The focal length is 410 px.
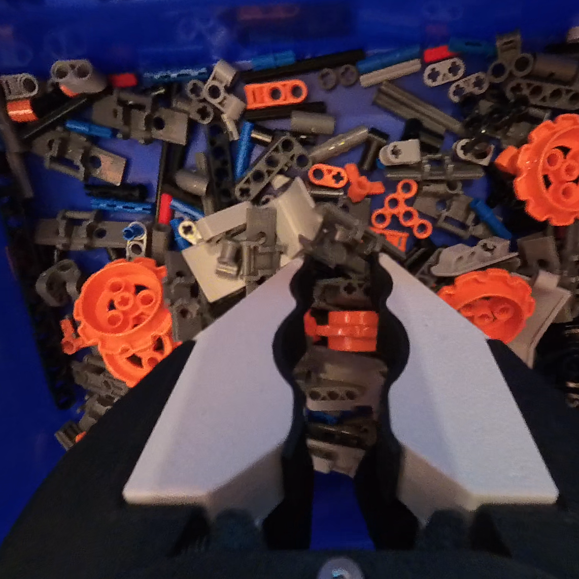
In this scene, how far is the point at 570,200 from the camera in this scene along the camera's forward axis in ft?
0.469

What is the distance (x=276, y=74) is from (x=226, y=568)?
0.157m

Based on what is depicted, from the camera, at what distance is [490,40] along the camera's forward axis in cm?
14.5

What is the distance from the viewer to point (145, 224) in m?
0.179

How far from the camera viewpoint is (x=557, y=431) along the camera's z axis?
0.216ft

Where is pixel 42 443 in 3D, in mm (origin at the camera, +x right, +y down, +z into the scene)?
(-107, 69, 196)

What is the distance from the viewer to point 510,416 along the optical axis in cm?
6.9

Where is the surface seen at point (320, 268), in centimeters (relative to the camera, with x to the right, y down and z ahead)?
(1.3, -0.7, 14.8)

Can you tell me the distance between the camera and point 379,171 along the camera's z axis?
0.166m

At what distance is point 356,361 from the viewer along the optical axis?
17.3 centimetres

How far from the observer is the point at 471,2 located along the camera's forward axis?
0.397ft

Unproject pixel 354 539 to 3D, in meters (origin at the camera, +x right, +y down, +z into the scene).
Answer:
(0.028, 0.103, 0.162)

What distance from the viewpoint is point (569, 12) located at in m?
0.127
